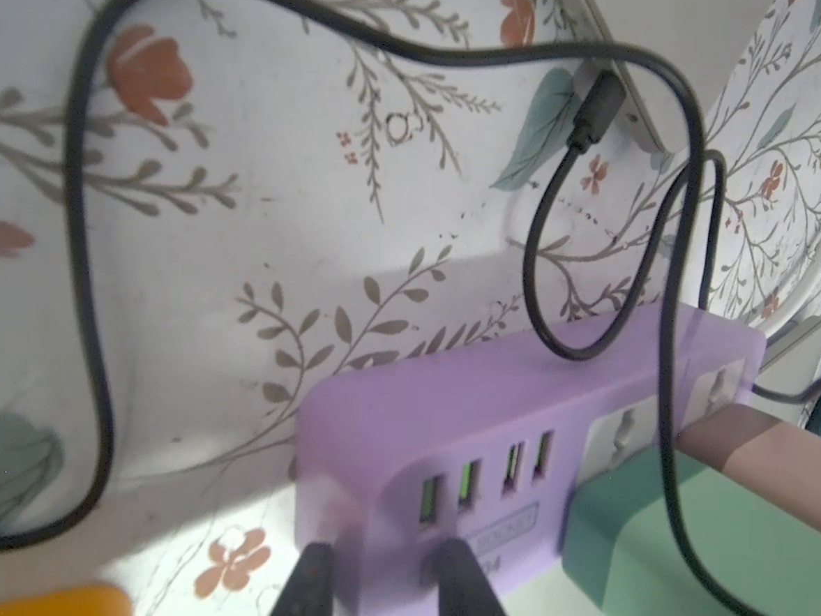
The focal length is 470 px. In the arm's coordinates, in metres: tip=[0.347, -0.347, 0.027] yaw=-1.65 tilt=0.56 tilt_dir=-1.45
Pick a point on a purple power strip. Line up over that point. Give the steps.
Purple power strip: at (448, 407)
Going straight down, the gripper lands at: (398, 564)
Gap right in the image ≈ 0.014 m
Gap up in the image ≈ 0.028 m
Image right, in the arm's axes = (cos(yaw), sin(yaw)) = (cos(-1.65), sin(-1.65)) = (-0.079, -0.997)
Image up, in the arm's axes = (-sin(yaw), cos(yaw)) = (0.997, -0.079)
Move = gap right · image right + gap up · image up = 0.014 · (-0.079, -0.997) + 0.028 · (0.997, -0.079) = (0.027, -0.016) m
Goal = tip + move = (0.347, -0.347) + (0.027, -0.016) = (0.374, -0.363) m
Distance to move = √(0.027² + (-0.016)²) = 0.031 m
Lined up before moving (within 0.02 m)? 0.031 ≥ 0.02, so no
